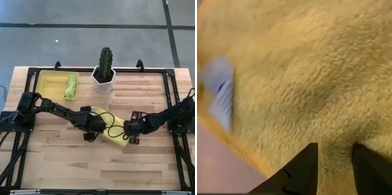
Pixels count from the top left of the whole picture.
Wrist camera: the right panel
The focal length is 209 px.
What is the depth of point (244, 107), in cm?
12.1
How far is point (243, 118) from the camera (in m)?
0.123
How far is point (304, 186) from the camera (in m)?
0.062
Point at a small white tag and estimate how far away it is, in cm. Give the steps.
Position in the image: (218, 96)
Endpoints: (216, 58), (216, 120)
Apparent size = 120 - 58 = 62 px
True size ≈ 3.7 cm
Distance = focal length × true size / apparent size = 209 × 3.7 / 62 = 12.5 cm
